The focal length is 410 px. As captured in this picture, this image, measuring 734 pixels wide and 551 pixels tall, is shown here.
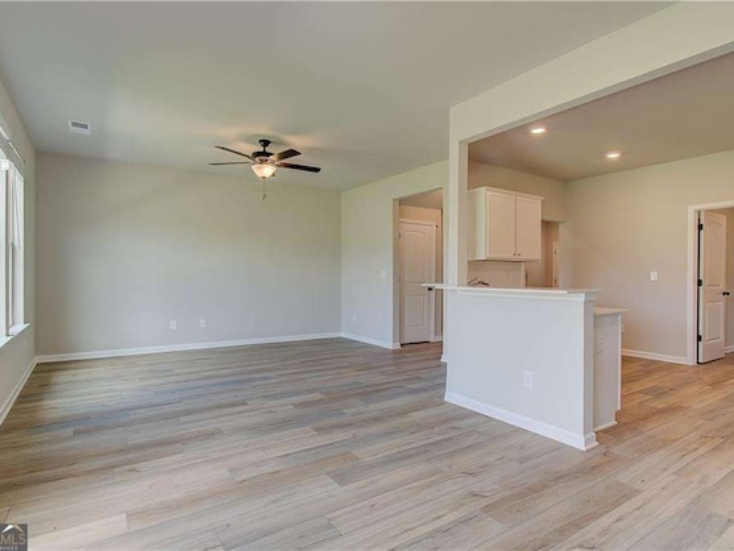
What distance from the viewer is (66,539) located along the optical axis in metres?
1.80

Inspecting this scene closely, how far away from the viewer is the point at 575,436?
2.81 meters

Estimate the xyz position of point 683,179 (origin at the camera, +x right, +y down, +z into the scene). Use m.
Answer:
(4.21, -1.27, 5.48)

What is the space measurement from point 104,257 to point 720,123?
7.40 m

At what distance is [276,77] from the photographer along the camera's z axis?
10.6 ft

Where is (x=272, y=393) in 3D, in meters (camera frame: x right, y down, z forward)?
(-0.92, 1.15, 4.01)

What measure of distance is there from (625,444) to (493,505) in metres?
1.37

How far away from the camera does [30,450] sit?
2706mm

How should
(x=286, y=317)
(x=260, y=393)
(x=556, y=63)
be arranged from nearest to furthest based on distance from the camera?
1. (x=556, y=63)
2. (x=260, y=393)
3. (x=286, y=317)

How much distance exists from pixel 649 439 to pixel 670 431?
0.29 metres

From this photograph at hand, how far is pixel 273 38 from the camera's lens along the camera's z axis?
2.69m

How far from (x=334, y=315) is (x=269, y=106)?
178 inches

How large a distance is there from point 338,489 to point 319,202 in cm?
582

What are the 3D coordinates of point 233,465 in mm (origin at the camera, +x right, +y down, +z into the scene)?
(-812, 1161, 2513)

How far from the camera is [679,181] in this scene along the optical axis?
5522mm

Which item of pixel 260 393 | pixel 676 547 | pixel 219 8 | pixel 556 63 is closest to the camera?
pixel 676 547

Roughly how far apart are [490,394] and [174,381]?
3251 mm

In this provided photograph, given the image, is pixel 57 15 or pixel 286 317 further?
pixel 286 317

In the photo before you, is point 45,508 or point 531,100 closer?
point 45,508

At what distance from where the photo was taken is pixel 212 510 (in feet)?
6.67

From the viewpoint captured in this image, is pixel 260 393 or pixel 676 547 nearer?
pixel 676 547

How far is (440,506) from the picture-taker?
81.6 inches

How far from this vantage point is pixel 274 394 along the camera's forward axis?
3.97 m
